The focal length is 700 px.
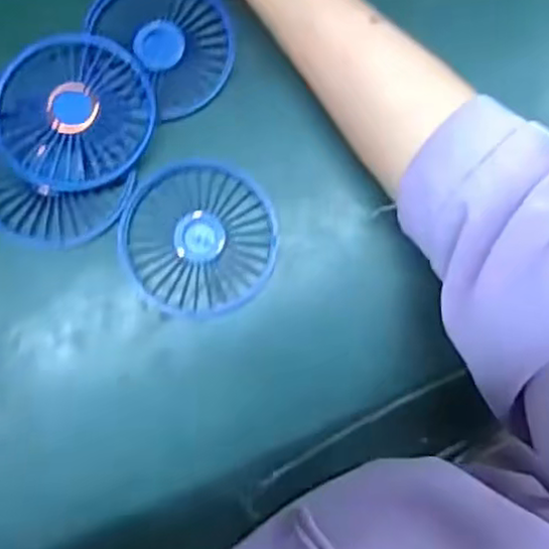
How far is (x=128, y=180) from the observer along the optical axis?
0.40 metres

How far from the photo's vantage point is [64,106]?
0.38 metres

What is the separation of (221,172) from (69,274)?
0.10 metres

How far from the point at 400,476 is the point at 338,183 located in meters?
0.17

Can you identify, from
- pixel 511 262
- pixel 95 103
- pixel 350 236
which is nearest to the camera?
pixel 511 262

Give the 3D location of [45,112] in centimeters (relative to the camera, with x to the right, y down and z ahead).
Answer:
(-12.6, -9.0, 38.0)

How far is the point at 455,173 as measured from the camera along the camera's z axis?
0.34m

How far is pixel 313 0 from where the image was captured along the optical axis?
0.36 metres

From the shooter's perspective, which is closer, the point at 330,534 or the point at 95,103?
the point at 330,534

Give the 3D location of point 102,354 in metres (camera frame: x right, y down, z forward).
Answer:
(-0.098, 0.044, 0.415)

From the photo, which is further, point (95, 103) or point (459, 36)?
point (459, 36)

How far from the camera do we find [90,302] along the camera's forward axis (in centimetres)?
41.0

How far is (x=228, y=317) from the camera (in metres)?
0.41

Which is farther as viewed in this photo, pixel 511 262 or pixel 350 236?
pixel 350 236

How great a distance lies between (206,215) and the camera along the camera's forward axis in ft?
1.32

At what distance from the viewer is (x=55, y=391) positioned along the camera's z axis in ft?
1.39

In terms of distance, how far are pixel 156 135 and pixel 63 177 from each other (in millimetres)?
56

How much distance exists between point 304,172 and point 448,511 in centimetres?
20.3

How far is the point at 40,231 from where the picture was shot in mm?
397

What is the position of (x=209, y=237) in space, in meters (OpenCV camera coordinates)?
(-0.037, -0.023, 0.404)

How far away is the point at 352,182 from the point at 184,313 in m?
0.12

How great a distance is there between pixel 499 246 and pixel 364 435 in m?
0.16

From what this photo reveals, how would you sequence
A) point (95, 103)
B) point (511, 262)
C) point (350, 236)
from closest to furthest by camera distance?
point (511, 262) → point (95, 103) → point (350, 236)
